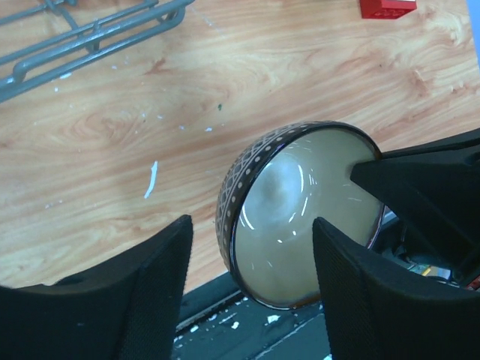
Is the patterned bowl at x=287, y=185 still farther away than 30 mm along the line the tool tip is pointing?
Yes

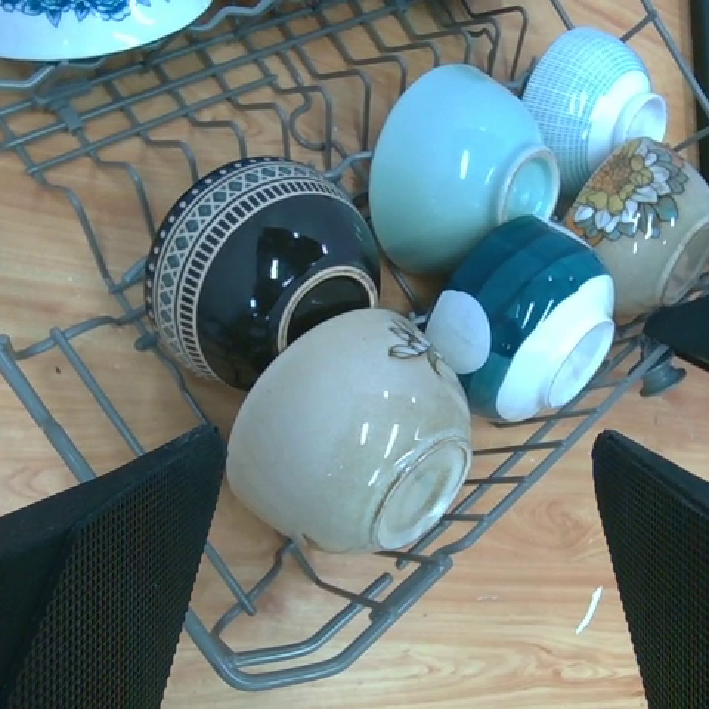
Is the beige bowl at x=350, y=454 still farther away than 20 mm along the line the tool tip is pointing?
Yes

